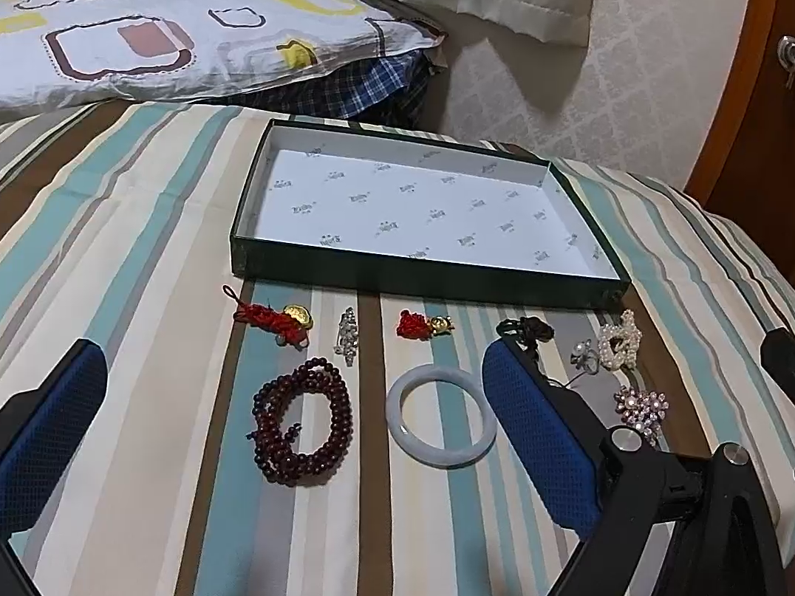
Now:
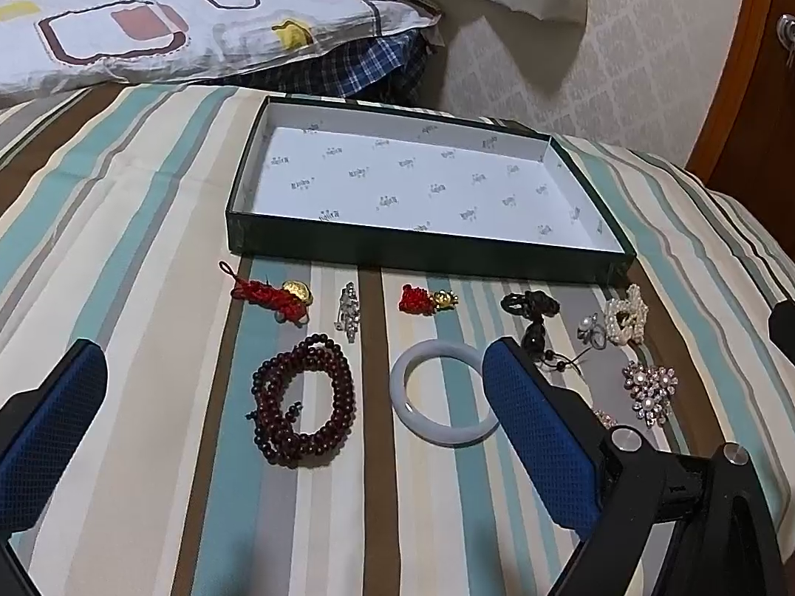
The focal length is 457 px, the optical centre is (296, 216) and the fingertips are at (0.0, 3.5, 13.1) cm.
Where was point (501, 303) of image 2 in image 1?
[496, 329]
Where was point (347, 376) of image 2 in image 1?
[345, 399]
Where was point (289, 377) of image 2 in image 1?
[289, 399]
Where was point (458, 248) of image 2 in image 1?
[455, 275]
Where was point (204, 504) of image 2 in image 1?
[204, 520]
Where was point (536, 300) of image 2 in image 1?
[531, 325]
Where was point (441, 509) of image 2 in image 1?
[433, 527]
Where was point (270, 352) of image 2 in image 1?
[271, 375]
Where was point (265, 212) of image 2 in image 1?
[268, 237]
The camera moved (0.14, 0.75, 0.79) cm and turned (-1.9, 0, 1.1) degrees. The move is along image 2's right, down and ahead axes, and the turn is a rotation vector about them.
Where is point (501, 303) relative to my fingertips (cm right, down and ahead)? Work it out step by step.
In image 1: (496, 329)
Lens distortion: too large to triangulate
Estimated depth ≈ 29.7 cm
Right of the camera ≈ 14.6 cm
Down from the camera ≈ 6.2 cm
From the fingertips = (right, down, depth) − fingertips = (14.6, 6.2, 29.7) − (0.0, 3.5, 13.1) = (14.6, 2.7, 16.6) cm
Between the fingers? no
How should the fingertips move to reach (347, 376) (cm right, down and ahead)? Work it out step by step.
In image 1: (345, 399)
Lens distortion: small
Corrected for the turn = (345, 399) rotated by (1.9, 0, -1.1) degrees = (348, 381)
Shift in y = 381 − 376 = 5 px, too small to triangulate
Estimated depth ≈ 23.6 cm
Right of the camera ≈ 2.8 cm
Down from the camera ≈ 8.7 cm
From the fingertips = (right, down, depth) − fingertips = (2.8, 8.7, 23.6) − (0.0, 3.5, 13.1) = (2.8, 5.2, 10.5) cm
Between the fingers? no
